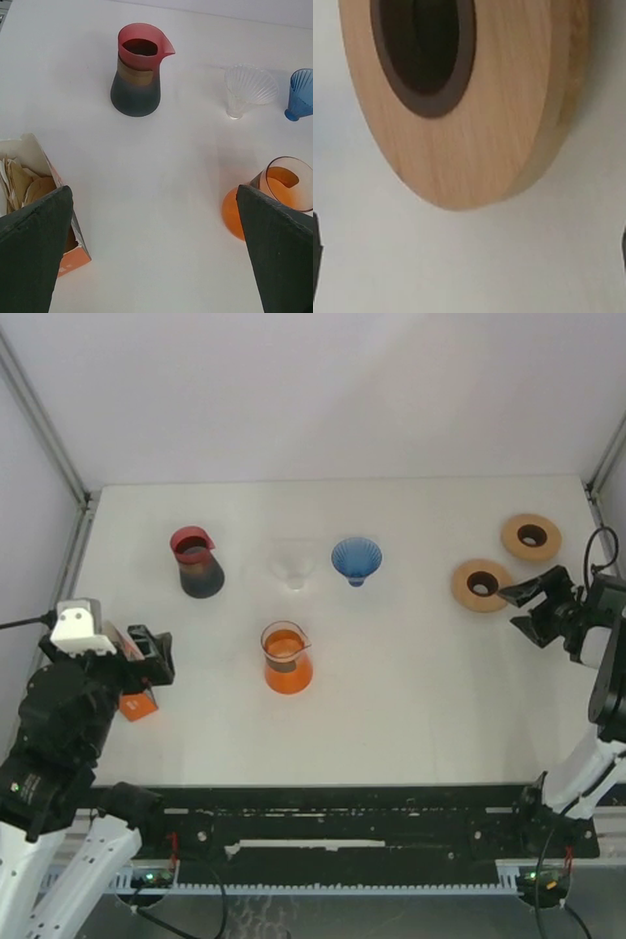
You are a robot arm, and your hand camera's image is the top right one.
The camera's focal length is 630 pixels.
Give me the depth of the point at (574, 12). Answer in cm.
15 centimeters
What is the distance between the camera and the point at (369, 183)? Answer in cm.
31 centimeters
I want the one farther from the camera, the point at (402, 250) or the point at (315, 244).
the point at (402, 250)
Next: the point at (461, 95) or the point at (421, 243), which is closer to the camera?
the point at (461, 95)
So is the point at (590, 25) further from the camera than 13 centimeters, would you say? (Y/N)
Y
